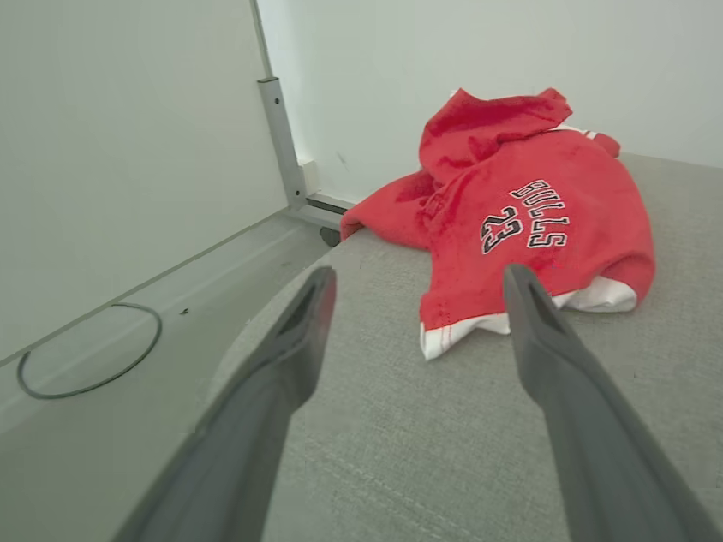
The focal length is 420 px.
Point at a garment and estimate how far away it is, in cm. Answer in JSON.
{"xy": [527, 214], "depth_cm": 27.4}
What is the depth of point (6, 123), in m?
0.547
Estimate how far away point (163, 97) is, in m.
0.725
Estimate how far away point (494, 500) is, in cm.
18.4
